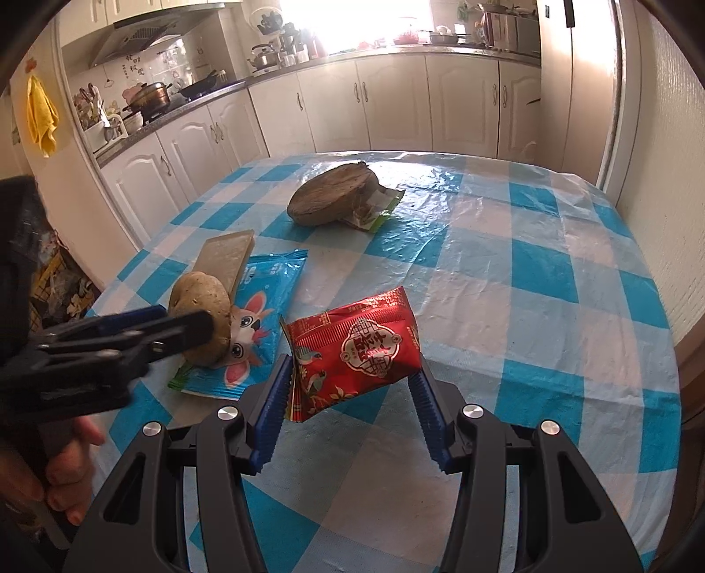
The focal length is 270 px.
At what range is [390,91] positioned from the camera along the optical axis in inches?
49.28

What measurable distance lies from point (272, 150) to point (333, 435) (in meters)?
2.158

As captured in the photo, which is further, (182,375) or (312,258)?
(312,258)

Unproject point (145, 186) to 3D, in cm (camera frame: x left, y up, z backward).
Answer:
(108.3, 54.8, -101.3)

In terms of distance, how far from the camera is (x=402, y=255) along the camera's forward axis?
0.649 ft

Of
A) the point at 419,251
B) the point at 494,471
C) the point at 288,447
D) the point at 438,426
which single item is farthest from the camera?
the point at 419,251

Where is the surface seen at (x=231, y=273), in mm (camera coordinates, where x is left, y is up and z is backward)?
(84, 12, -170)

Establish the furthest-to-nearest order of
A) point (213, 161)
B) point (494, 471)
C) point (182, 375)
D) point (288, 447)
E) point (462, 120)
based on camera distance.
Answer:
point (213, 161) > point (462, 120) > point (182, 375) > point (288, 447) > point (494, 471)

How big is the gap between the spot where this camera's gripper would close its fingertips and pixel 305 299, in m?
0.071

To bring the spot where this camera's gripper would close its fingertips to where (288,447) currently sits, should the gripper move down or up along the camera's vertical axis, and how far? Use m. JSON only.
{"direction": "down", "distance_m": 0.041}

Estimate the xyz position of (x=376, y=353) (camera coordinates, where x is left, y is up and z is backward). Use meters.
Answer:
(-0.009, -0.025, -0.108)

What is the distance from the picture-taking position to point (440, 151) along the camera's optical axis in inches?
57.30

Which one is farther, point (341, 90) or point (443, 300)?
point (341, 90)

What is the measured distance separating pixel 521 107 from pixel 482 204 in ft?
4.803

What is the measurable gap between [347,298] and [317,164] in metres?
0.258

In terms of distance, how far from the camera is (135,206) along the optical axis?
0.990 meters

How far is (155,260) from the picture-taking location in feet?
0.863

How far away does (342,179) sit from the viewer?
22.3 cm

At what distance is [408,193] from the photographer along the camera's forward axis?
25.9 centimetres

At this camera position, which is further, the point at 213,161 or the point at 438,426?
the point at 213,161

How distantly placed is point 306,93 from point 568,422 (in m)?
1.928

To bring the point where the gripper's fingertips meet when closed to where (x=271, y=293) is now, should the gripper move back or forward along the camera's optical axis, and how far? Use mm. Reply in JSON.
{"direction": "forward", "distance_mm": 45}

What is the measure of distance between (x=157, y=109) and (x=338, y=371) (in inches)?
73.63

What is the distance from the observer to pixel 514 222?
20.8 centimetres

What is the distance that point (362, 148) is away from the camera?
1624 mm

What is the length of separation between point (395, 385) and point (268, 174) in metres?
0.354

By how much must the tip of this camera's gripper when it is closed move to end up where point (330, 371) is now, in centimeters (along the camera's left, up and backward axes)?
(1.1, 0.5, 2.3)
